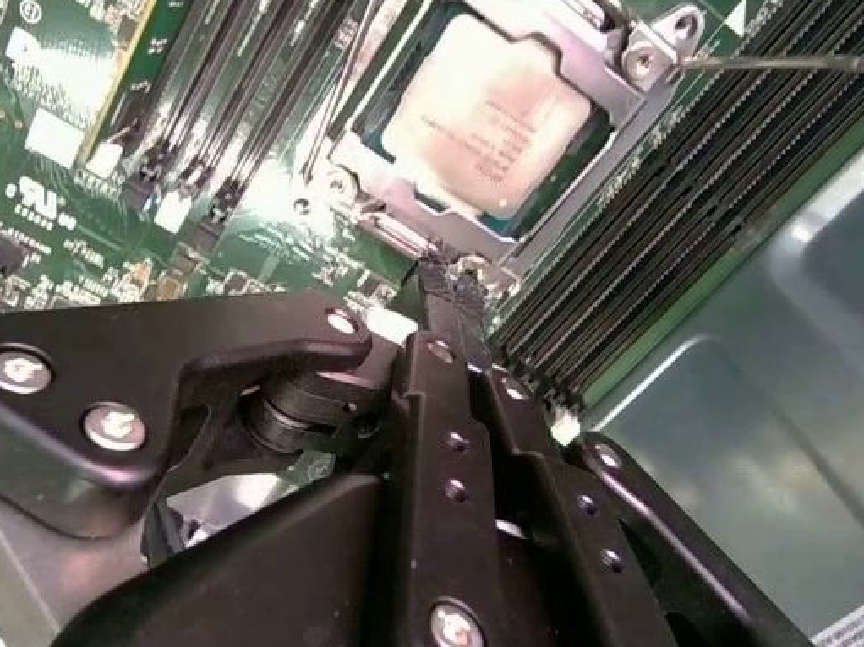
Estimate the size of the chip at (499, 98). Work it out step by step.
True span ≈ 4.6 cm
Endpoints: (433, 198), (537, 42)
Span in the image = √((537 - 433)² + (198 - 42)²) = 187 px
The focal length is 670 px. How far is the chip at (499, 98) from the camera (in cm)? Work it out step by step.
Distance = focal length × true span / span in the image = 670 × 4.6 / 187 = 16.5 cm
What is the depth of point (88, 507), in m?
0.066
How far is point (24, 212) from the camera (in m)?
0.194
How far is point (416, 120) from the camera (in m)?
0.171
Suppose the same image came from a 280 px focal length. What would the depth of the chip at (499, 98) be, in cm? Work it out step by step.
Distance = focal length × true span / span in the image = 280 × 4.6 / 187 = 6.9 cm
